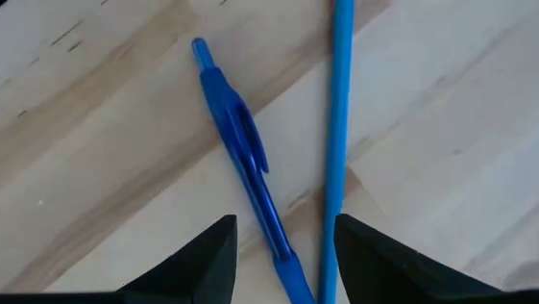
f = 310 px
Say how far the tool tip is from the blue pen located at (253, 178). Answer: 3.6 cm
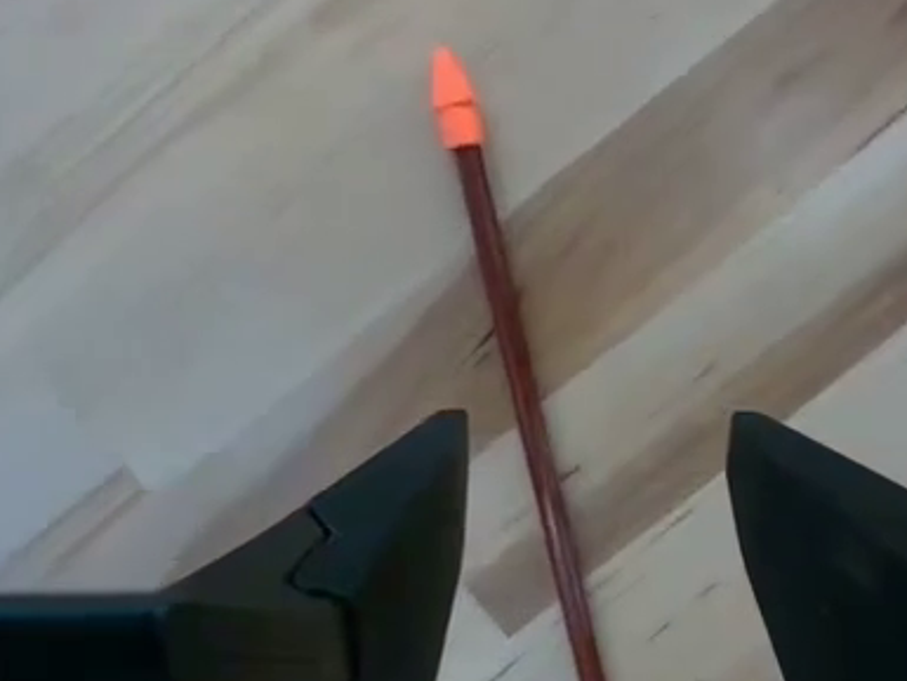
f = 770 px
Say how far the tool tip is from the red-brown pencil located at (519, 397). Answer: 8.9 cm
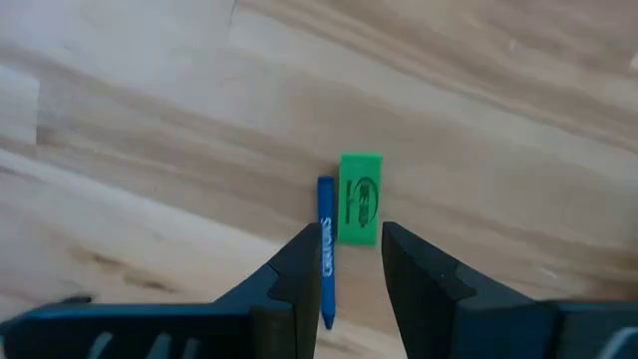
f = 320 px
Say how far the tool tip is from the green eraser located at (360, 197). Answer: 4.9 cm
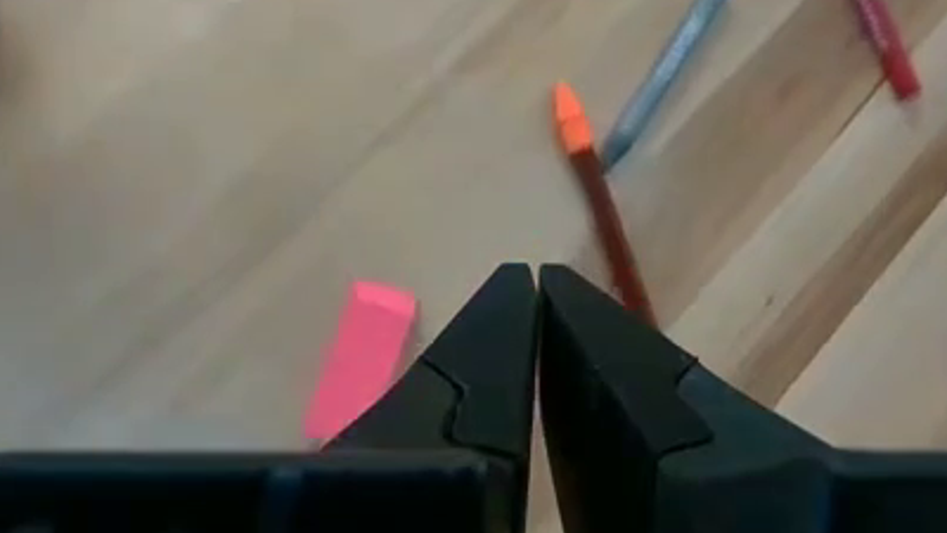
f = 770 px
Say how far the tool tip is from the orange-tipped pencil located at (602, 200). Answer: 15.3 cm
